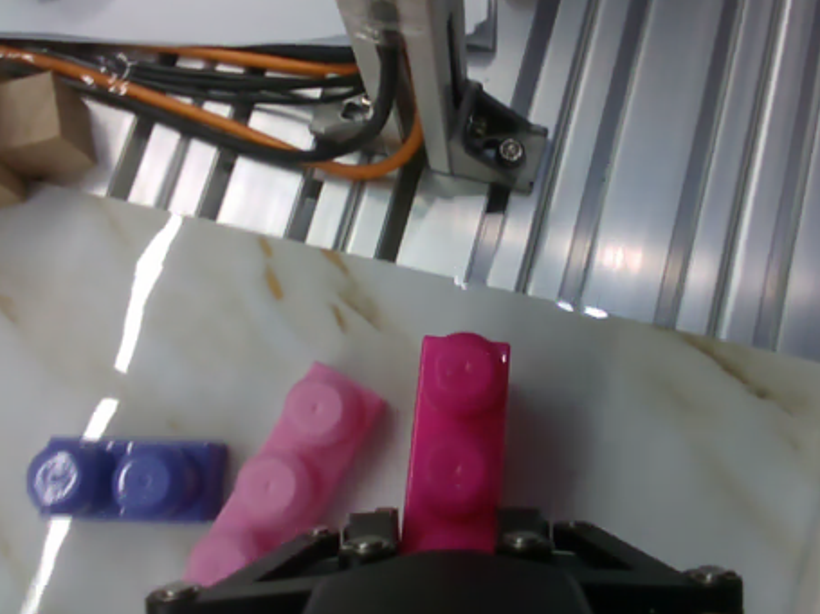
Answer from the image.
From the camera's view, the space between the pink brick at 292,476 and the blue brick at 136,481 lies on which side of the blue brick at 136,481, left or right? right
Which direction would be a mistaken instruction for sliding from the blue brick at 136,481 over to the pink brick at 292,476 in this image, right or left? left
